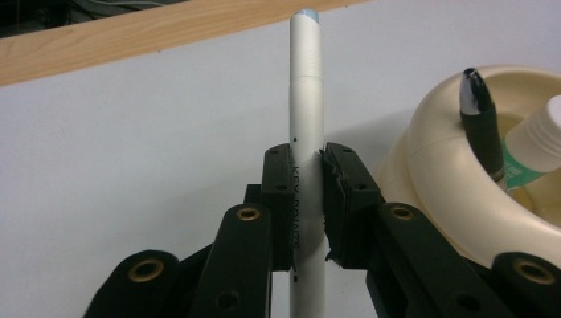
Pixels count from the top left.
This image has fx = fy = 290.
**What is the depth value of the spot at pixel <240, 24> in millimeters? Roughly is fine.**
319 mm.

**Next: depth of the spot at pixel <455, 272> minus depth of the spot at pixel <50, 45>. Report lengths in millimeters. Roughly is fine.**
-240 mm.

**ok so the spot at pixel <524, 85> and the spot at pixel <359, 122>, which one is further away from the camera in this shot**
The spot at pixel <359, 122>.

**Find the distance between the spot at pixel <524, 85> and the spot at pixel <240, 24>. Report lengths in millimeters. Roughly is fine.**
270 mm.

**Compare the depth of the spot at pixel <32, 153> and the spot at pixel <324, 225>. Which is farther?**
The spot at pixel <32, 153>.

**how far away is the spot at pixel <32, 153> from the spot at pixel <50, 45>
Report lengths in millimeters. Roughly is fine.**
146 mm.

